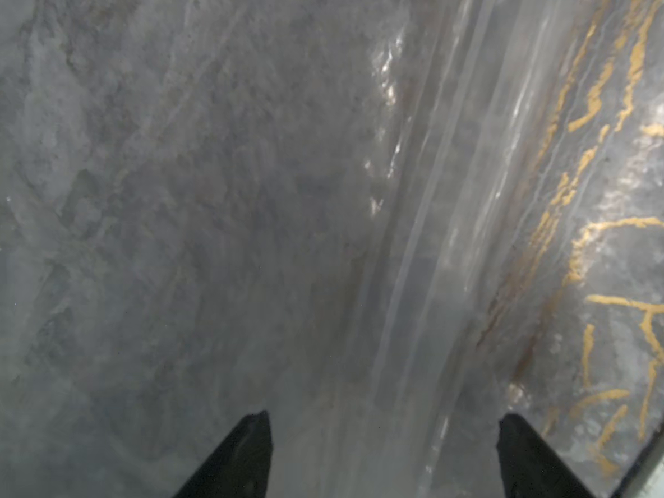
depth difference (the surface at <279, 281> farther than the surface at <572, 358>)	1.2 inches.
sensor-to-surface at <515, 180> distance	3.7 inches.
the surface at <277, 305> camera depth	5.2 inches.
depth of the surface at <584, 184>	3.5 inches.
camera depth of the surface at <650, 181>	3.3 inches.
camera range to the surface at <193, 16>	4.7 inches.
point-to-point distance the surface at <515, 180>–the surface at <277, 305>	3.3 inches.
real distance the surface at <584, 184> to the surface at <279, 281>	3.7 inches.
